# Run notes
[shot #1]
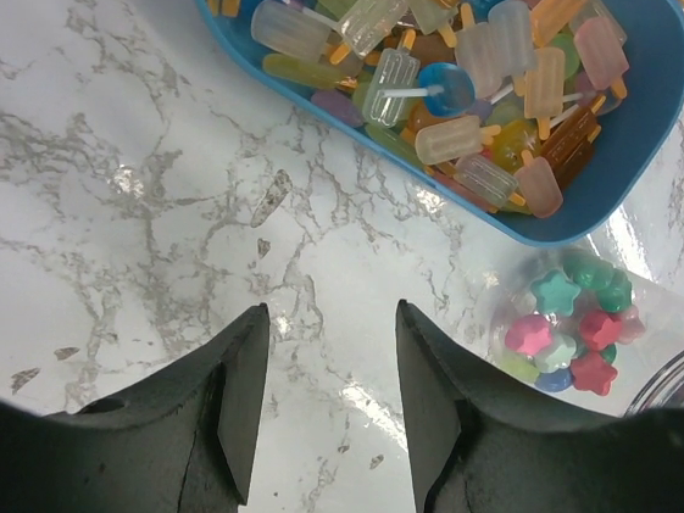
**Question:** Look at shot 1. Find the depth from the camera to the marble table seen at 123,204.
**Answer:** 18.1 cm

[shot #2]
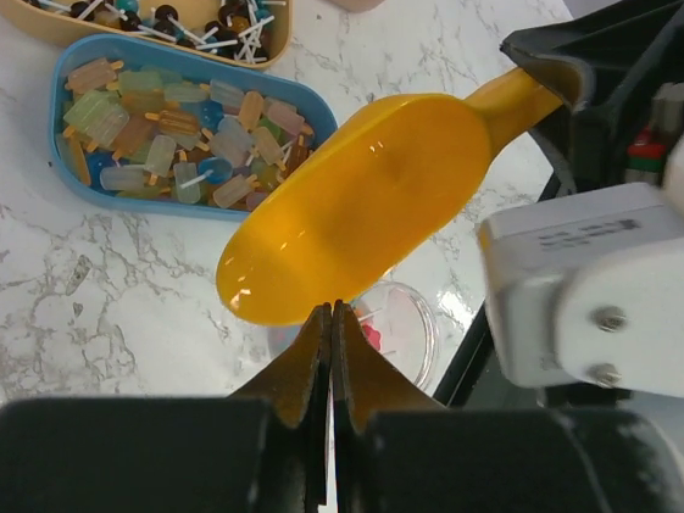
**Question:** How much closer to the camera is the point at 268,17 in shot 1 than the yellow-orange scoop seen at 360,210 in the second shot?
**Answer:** 3.7 cm

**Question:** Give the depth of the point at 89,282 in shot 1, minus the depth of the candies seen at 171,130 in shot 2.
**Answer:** -13.0 cm

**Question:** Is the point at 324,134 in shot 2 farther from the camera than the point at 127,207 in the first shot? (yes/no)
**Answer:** yes

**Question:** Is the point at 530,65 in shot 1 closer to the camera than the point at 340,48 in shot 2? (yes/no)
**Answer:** yes

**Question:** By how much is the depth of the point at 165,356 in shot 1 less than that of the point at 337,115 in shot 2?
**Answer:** 20.5 cm

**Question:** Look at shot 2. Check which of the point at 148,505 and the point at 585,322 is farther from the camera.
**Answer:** the point at 585,322

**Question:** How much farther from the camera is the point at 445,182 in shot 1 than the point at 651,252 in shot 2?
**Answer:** 10.7 cm

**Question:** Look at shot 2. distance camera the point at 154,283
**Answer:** 32.4 cm

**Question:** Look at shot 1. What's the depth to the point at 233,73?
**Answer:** 17.6 cm

